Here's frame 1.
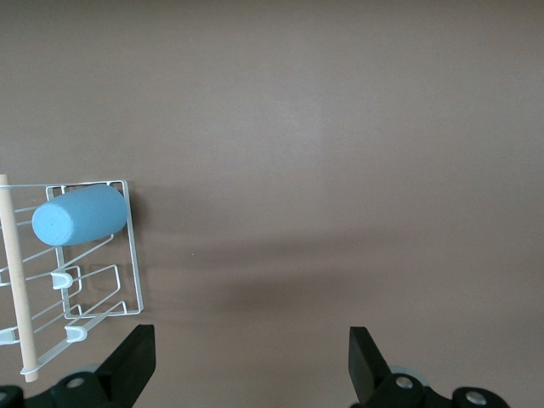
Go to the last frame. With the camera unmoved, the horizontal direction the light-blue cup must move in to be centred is right.
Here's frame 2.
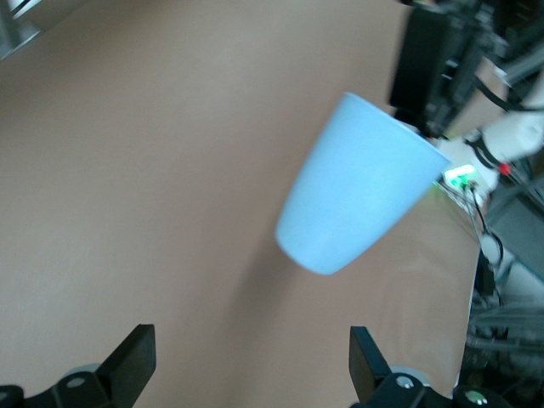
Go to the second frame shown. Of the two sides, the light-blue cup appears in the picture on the right.
